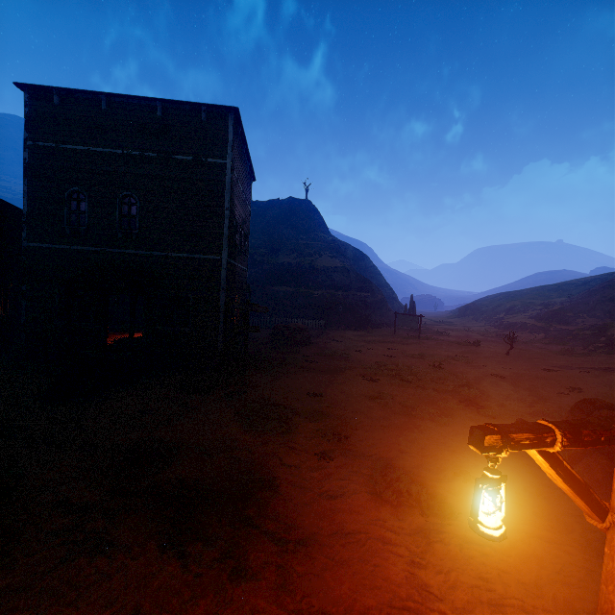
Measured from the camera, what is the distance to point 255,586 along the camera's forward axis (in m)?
4.06

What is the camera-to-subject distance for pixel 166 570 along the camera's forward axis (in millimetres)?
4195

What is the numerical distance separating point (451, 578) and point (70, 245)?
1568cm

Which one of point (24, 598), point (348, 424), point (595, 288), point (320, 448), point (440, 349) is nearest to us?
point (24, 598)

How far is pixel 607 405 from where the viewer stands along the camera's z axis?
7773 millimetres

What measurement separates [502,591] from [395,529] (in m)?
1.55

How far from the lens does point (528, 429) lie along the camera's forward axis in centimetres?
212

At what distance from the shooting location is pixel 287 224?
178 ft

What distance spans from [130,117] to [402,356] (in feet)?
60.8

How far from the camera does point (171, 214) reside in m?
12.8

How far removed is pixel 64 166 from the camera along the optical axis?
40.6ft

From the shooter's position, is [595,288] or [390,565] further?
[595,288]

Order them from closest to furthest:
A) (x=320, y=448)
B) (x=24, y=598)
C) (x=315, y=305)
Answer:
1. (x=24, y=598)
2. (x=320, y=448)
3. (x=315, y=305)

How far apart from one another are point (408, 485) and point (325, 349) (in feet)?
46.0

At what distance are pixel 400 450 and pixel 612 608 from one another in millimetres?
5570

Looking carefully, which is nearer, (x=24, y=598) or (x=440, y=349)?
(x=24, y=598)

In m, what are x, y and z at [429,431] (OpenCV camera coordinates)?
(3.59, 3.68, 9.09)

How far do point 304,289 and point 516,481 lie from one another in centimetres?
2720

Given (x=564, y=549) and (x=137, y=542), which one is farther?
(x=564, y=549)

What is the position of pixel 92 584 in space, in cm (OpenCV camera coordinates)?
(-276, 357, 396)

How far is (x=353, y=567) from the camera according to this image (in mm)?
4422

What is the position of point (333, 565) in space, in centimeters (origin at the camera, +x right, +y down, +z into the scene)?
(38, 373, 444)

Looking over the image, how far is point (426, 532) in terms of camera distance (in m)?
5.18
